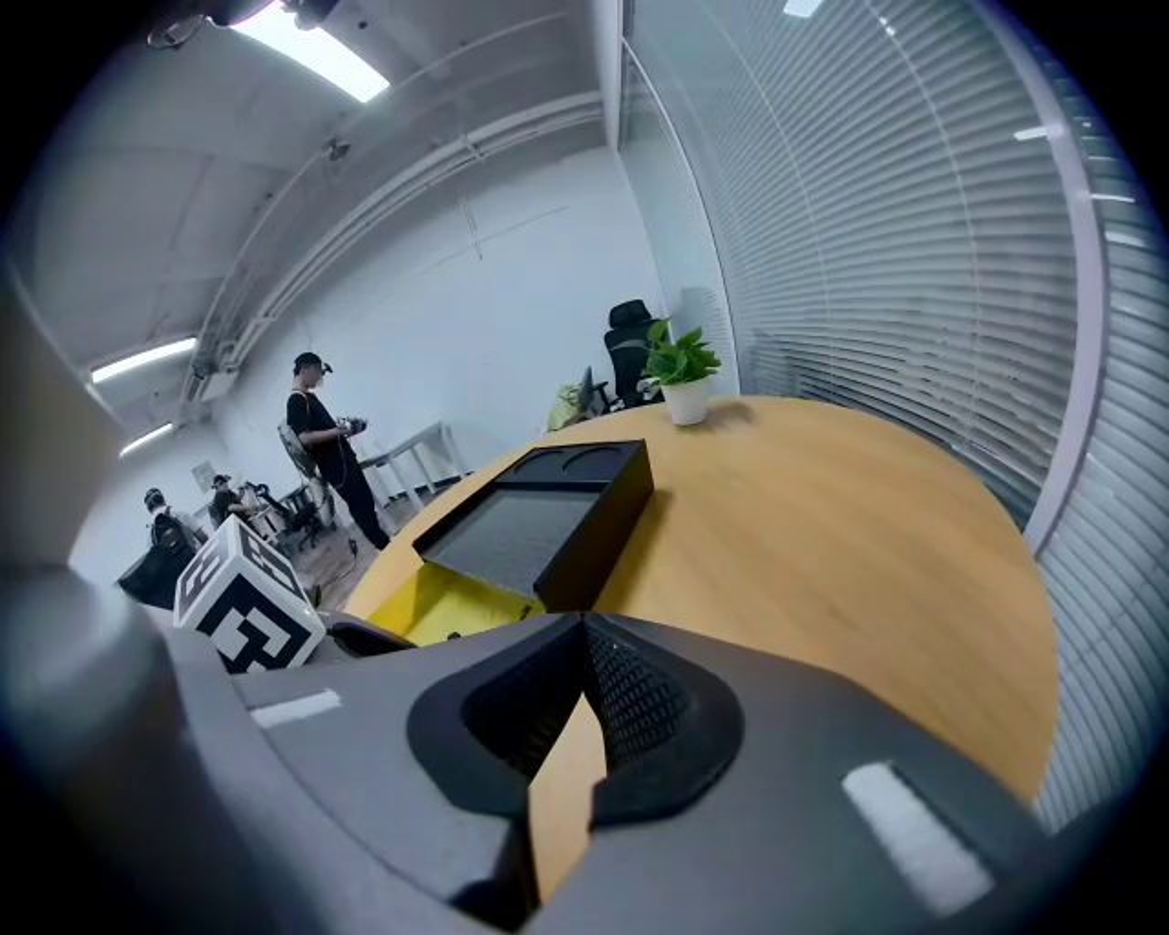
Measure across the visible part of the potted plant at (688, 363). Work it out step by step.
True span: about 11.6 cm
Edge pixels: (659, 383), (710, 350)
Span in the image = sqrt((710 - 659)^2 + (383 - 350)^2) = 61 px
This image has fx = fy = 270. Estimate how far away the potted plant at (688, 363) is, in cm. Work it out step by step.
Depth = focal length * true span / span in the image = 270 * 11.6 / 61 = 51.3 cm
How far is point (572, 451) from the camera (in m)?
0.398
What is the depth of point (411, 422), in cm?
273.1
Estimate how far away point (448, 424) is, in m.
2.707
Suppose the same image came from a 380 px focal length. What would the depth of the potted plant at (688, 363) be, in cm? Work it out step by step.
Depth = focal length * true span / span in the image = 380 * 11.6 / 61 = 72.3 cm
